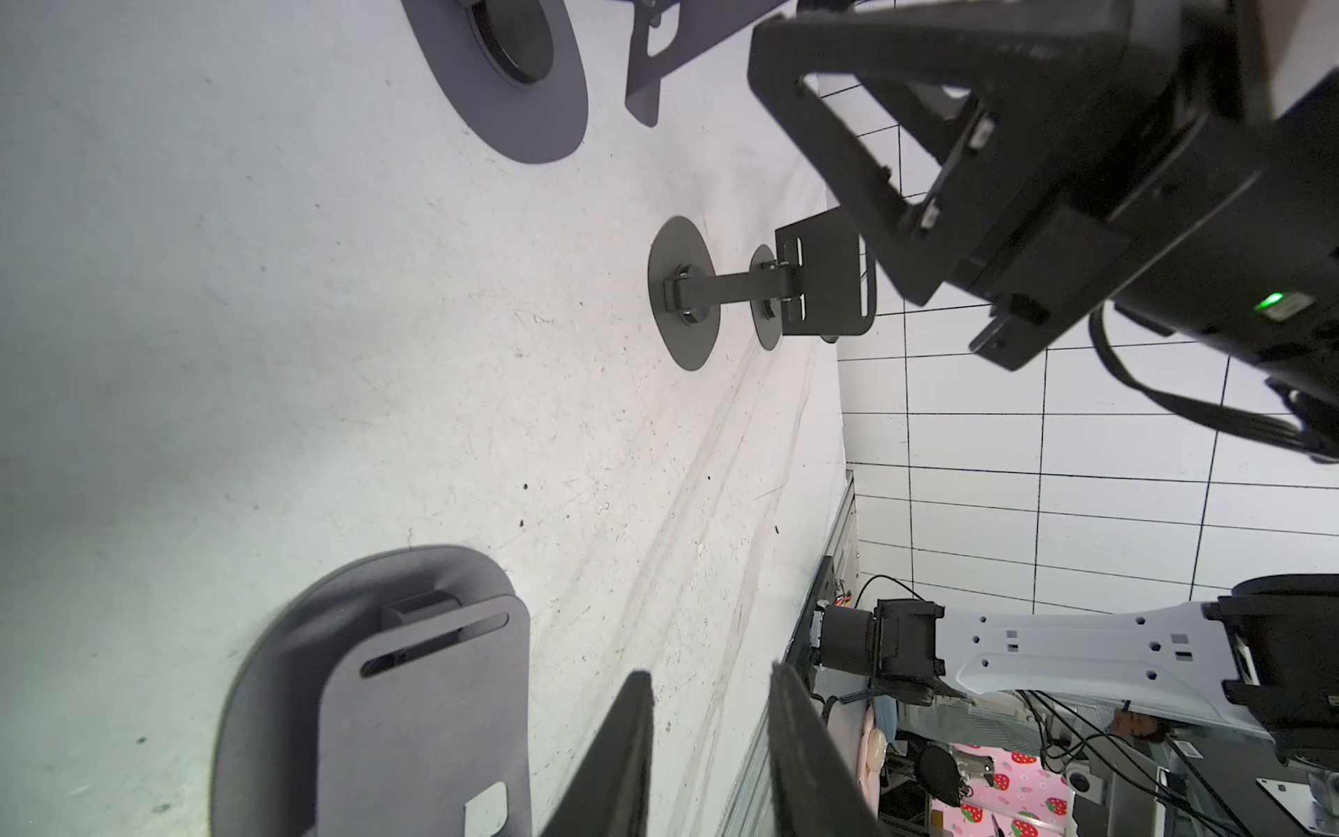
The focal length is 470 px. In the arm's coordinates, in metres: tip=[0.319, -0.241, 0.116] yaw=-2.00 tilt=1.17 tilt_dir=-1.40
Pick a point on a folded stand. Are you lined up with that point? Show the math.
Folded stand: pixel (406, 688)
Going straight down, the gripper lands at: (436, 622)
Offset right in the image ≈ -0.007 m
Offset up in the image ≈ -0.013 m
Image right, in the arm's axes = (cos(yaw), sin(yaw)) = (cos(-2.00), sin(-2.00)) = (-0.416, -0.909)
Image up, in the arm's axes = (-sin(yaw), cos(yaw)) = (0.909, -0.416)
Move = offset right × image right + offset up × image up = -0.007 × (-0.416, -0.909) + (-0.013) × (0.909, -0.416) = (-0.009, 0.012) m
New position = tip + move = (0.319, -0.241) + (-0.009, 0.012) = (0.310, -0.229) m
Distance to move = √((-0.009)² + 0.012²) = 0.015 m
Lined up (within 0.02 m)? 0.015 < 0.02, so yes
